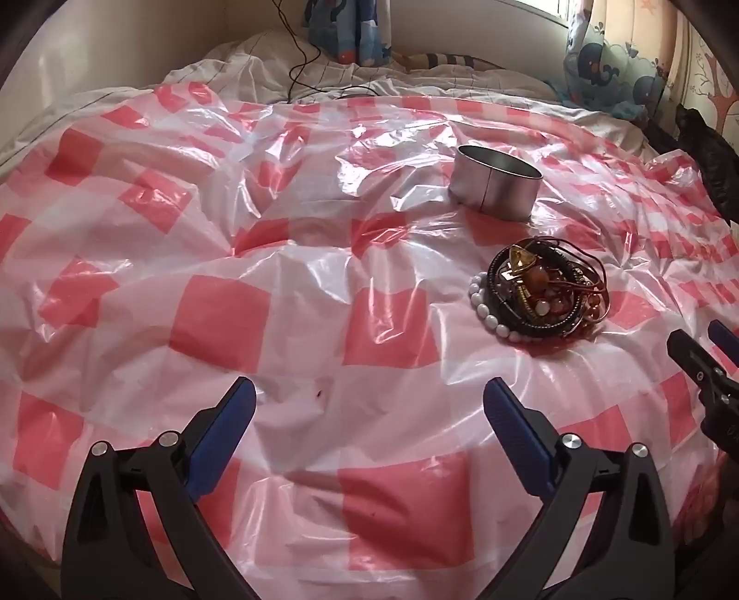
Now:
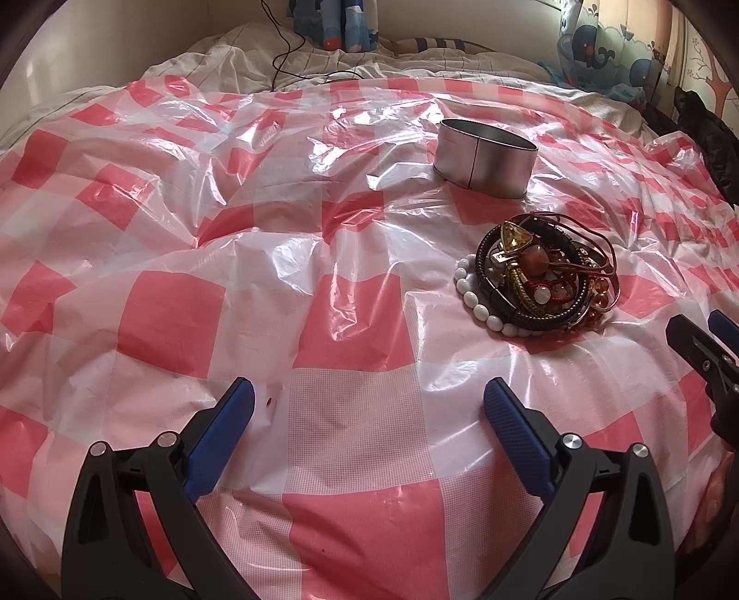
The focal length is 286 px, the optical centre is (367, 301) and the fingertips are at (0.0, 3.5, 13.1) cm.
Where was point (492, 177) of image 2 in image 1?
[502, 203]
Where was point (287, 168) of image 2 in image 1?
[318, 185]
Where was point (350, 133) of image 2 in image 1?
[374, 154]
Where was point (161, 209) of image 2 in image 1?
[200, 216]
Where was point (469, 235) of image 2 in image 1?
[481, 255]
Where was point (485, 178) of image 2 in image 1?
[495, 203]
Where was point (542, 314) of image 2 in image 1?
[541, 324]
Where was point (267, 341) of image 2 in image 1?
[312, 342]
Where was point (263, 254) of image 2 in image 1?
[305, 266]
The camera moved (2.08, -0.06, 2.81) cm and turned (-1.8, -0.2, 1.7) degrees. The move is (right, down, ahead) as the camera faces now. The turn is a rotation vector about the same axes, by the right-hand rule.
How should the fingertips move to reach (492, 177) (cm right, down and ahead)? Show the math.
Match in image 1: (502, 203)
Lens distortion: too large to triangulate
Depth ≈ 21.1 cm
Right of the camera ≈ 10.7 cm
Down from the camera ≈ -10.6 cm
From the fingertips = (right, down, depth) - fingertips = (10.7, -10.6, 21.1) - (0.0, 3.5, 13.1) = (10.7, -14.1, 8.0) cm
If I closed now, would that point be between the fingertips? no
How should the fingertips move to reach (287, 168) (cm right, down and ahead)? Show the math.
Match in image 1: (318, 185)
Lens distortion: too large to triangulate
Depth ≈ 22.7 cm
Right of the camera ≈ -7.0 cm
Down from the camera ≈ -11.8 cm
From the fingertips = (right, down, depth) - fingertips = (-7.0, -11.8, 22.7) - (0.0, 3.5, 13.1) = (-7.0, -15.3, 9.6) cm
If I closed now, would that point be between the fingertips? no
